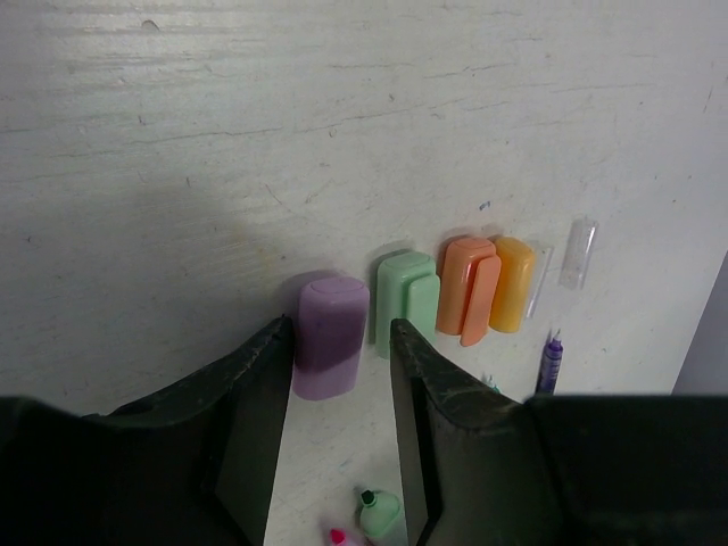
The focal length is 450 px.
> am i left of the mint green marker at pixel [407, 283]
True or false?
true
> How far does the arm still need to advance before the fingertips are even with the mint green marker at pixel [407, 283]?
1.7 cm
